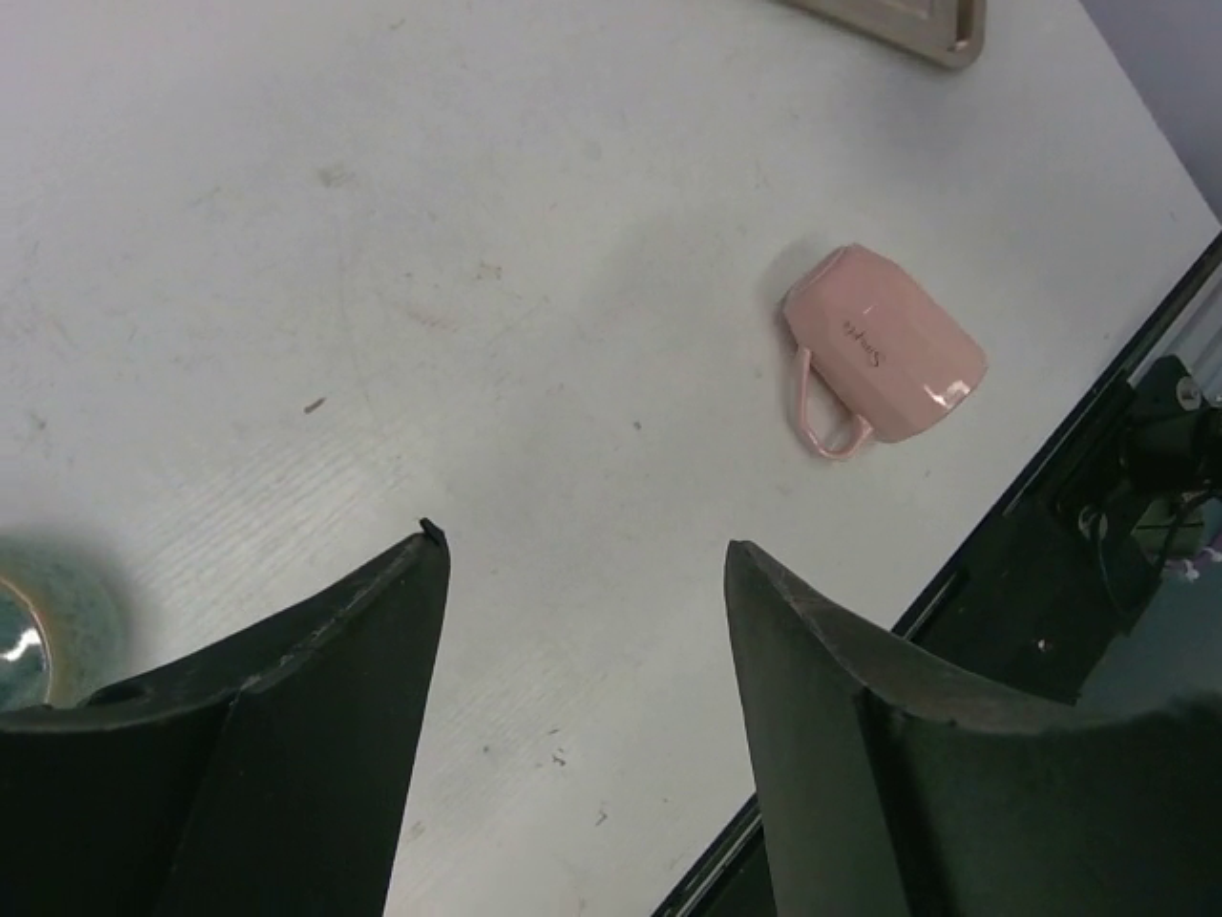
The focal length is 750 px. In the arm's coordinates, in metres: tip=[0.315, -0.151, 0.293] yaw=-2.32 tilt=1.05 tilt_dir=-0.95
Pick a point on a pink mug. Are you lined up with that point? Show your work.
Pink mug: pixel (871, 333)
Going straight down, the gripper lands at: (430, 560)
Offset right in the picture ≈ 0.246 m
Offset up in the picture ≈ 0.138 m
Picture right, in the arm's axes = (cos(yaw), sin(yaw)) = (cos(-2.32), sin(-2.32)) = (-0.681, -0.732)
Picture up, in the arm's axes = (-sin(yaw), cos(yaw)) = (0.732, -0.681)
Move = offset right * picture right + offset up * picture up = 0.246 * (-0.681, -0.732) + 0.138 * (0.732, -0.681) = (-0.067, -0.274) m
Target = tip + move = (0.315, -0.151) + (-0.067, -0.274) = (0.248, -0.425) m
Length of the move = sqrt((-0.067)^2 + (-0.274)^2) = 0.282 m
Lined up (within 0.02 m)? 0.282 >= 0.02, so no
